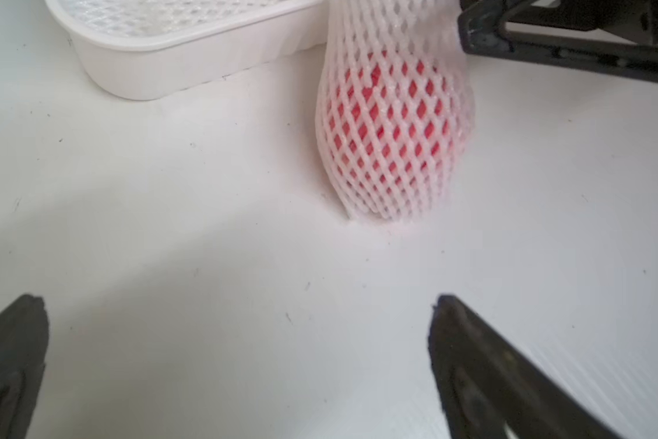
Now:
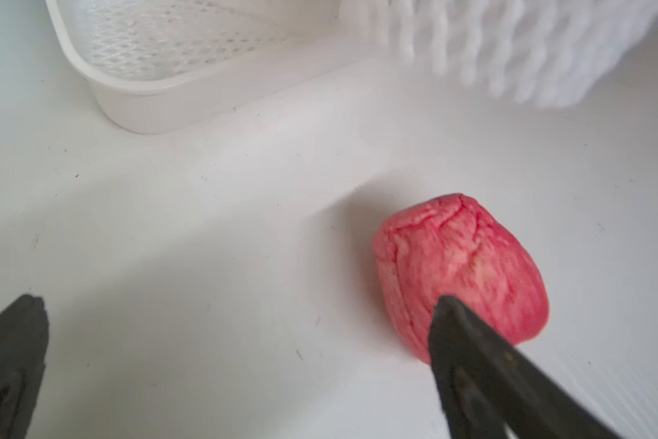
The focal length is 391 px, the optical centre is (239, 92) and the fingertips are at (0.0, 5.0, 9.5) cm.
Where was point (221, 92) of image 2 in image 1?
[213, 57]
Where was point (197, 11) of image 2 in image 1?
out of view
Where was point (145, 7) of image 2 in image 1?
out of view
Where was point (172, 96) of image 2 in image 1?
[163, 57]
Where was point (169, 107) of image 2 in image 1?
[159, 71]
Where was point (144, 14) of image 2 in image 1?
out of view
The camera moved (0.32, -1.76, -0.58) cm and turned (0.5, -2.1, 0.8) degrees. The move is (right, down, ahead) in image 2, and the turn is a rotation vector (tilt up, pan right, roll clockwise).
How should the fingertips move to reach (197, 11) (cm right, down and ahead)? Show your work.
In image 1: out of view, so can't triangulate
Estimated depth ≈ 28.7 cm
Right of the camera ≈ -3.0 cm
Down from the camera ≈ -5.6 cm
From the fingertips = (right, down, depth) - fingertips = (-3.0, -5.6, 28.7) - (0.0, 5.0, 9.5) = (-3.0, -10.6, 19.2) cm
If I closed now, would that point be between the fingertips? no
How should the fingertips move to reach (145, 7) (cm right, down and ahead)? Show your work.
In image 1: out of view, so can't triangulate
Estimated depth ≈ 29.2 cm
Right of the camera ≈ -7.0 cm
Down from the camera ≈ -5.9 cm
From the fingertips = (right, down, depth) - fingertips = (-7.0, -5.9, 29.2) - (0.0, 5.0, 9.5) = (-7.0, -10.9, 19.7) cm
If I closed now, would that point be between the fingertips? no
